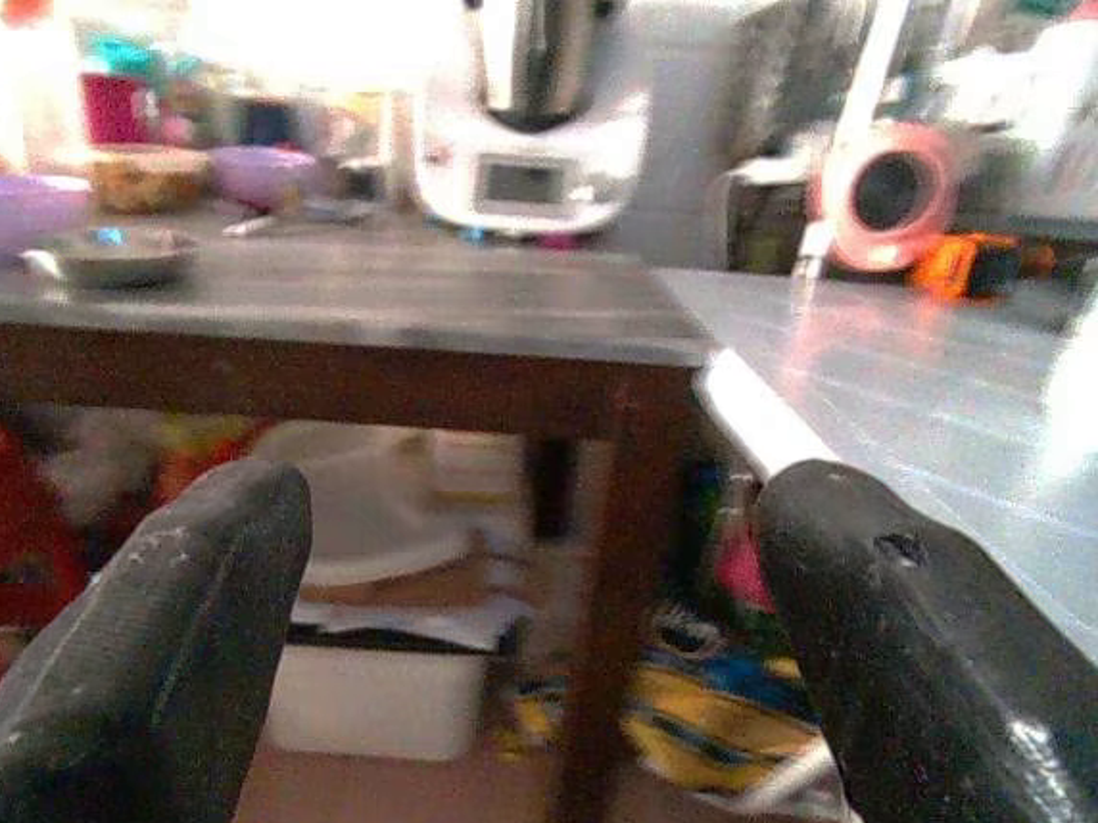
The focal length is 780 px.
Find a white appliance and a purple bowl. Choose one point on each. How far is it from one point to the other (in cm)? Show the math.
White appliance: at (553, 173), depth ≈ 93.0 cm
Purple bowl: at (250, 173), depth ≈ 100.2 cm
Gap across the image ≈ 38.7 cm
Depth gap = 100.2 − 93.0 = 7.2 cm
Distance = √(gap across the image² + depth gap²) = √(38.7² + 7.2²) = 39.4 cm
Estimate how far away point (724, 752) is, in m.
0.896
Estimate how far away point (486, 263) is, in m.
0.806
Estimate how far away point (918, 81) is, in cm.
100.3
